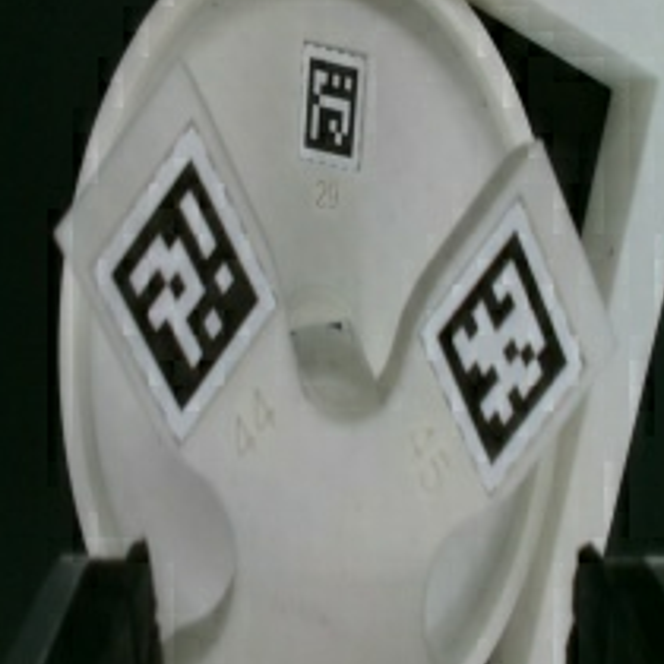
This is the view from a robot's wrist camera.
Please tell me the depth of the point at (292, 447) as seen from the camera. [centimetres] 9.9
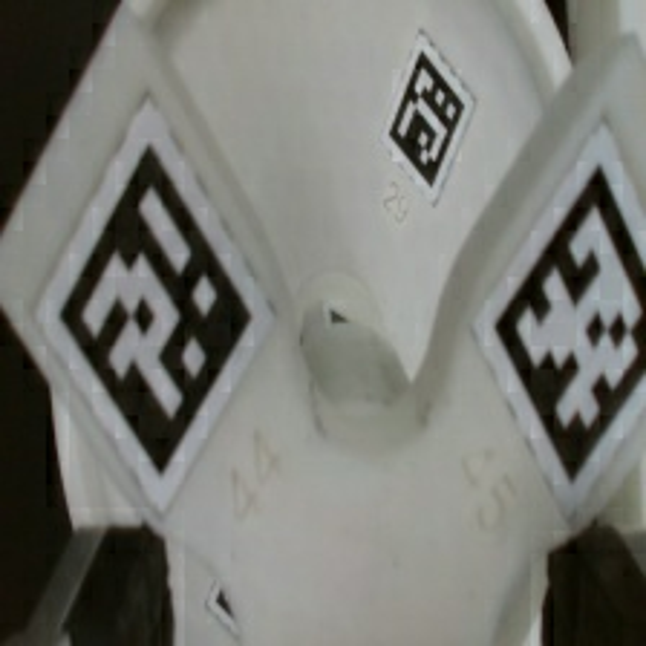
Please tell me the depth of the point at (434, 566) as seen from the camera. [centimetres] 6.7
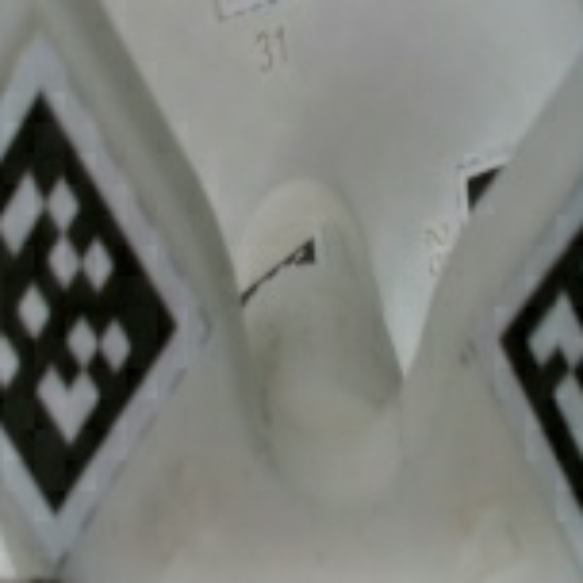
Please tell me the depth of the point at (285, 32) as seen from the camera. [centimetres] 16.9
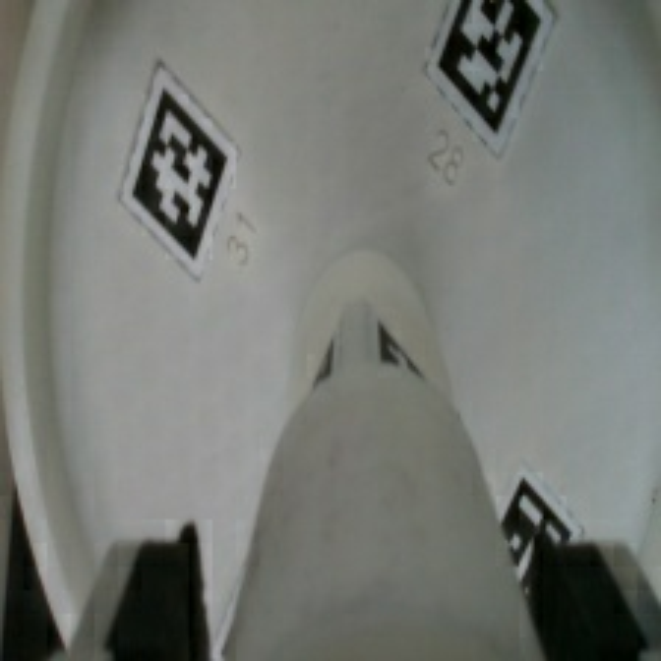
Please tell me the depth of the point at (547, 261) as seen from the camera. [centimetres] 13.4
